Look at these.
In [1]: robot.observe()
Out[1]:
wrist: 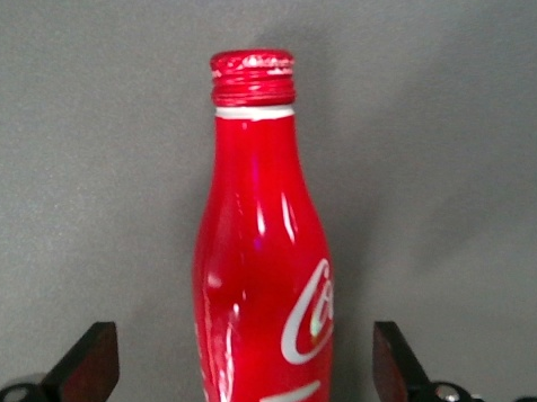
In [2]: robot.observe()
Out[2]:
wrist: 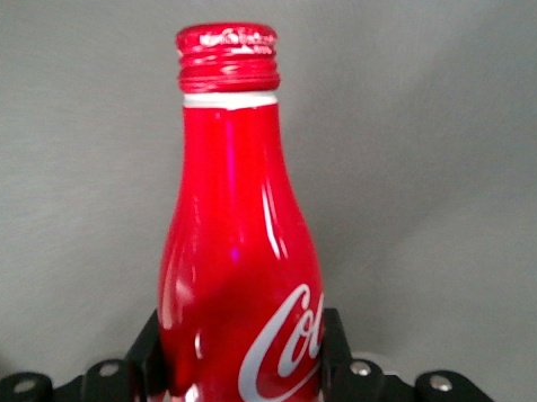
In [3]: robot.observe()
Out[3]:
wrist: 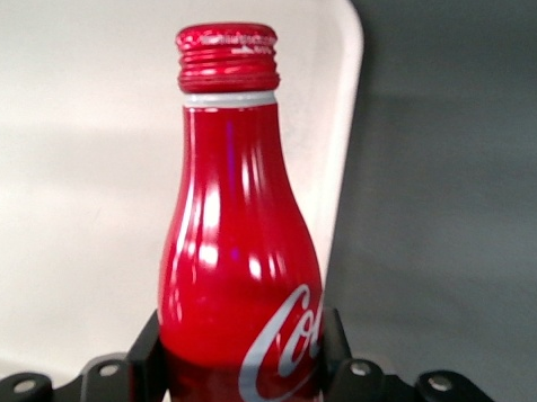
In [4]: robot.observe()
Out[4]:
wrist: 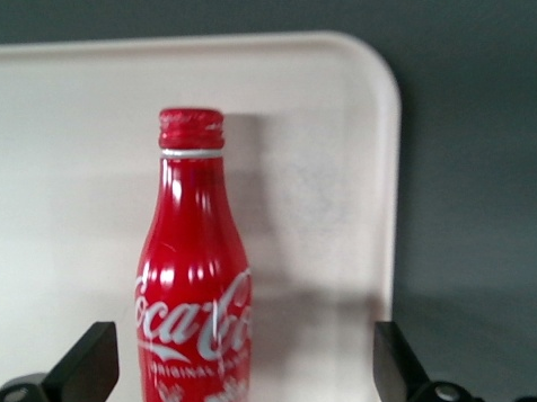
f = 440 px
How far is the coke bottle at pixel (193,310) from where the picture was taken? 18.2 cm
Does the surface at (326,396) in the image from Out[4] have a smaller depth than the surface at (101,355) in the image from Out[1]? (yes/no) no
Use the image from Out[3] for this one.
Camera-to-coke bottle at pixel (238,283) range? 10.9 cm
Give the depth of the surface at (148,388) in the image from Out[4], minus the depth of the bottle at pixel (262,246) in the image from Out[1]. 6.4 cm
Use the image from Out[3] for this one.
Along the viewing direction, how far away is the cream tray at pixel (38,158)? 26.2 cm
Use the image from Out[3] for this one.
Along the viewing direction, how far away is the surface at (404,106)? 23.0 cm
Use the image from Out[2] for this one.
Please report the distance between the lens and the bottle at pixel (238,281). 11.3 cm
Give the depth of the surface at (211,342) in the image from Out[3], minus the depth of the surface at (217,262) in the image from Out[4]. -7.5 cm
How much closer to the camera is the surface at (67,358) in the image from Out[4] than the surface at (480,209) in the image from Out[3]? 11.8 cm
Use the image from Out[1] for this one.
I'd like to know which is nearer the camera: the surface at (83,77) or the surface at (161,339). the surface at (83,77)
